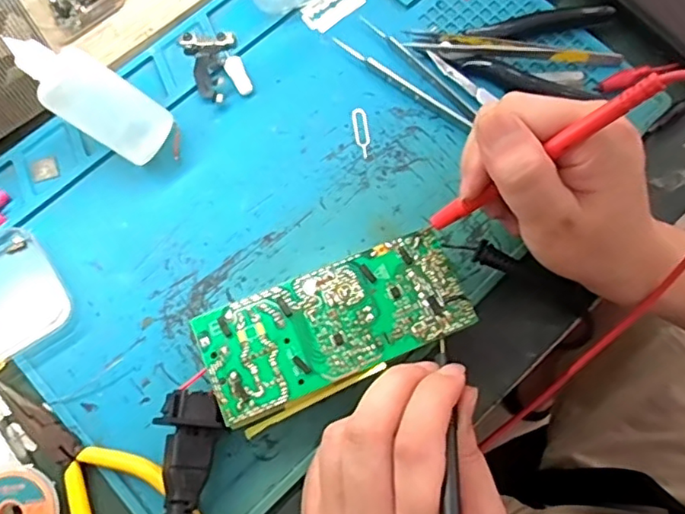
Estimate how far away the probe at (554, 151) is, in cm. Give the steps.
Endpoints: (434, 230), (671, 68)
Real size ≈ 12.4 cm
Size in pixels = √((671 − 434)² + (230 − 68)²) = 287 px
Focal length ≈ 590 px
Depth = focal length × real size / size in pixels = 590 × 12.4 / 287 = 25.5 cm
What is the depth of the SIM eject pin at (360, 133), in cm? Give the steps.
Endpoints: (357, 107), (366, 159)
Real size ≈ 3.1 cm
Size in pixels = √((366 − 357)² + (159 − 107)²) = 53 px
Depth = focal length × real size / size in pixels = 590 × 3.1 / 53 = 34.5 cm
